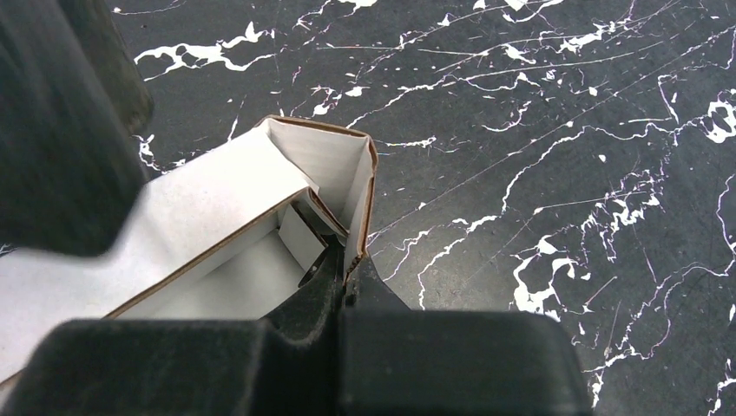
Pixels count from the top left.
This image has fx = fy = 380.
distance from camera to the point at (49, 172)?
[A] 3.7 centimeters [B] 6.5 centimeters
[A]
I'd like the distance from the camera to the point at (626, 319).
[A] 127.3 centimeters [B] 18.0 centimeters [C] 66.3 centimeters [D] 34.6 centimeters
[B]
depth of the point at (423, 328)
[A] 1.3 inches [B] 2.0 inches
[A]
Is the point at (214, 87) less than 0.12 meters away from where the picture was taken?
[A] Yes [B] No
[B]
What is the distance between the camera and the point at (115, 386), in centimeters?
3.0 centimeters.
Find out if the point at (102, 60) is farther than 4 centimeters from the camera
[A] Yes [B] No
[A]
